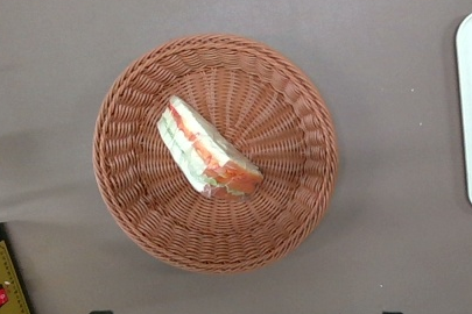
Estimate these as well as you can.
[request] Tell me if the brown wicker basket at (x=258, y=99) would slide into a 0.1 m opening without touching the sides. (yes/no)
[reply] No.
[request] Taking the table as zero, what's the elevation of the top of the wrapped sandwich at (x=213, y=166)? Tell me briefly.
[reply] It reaches 0.130 m.
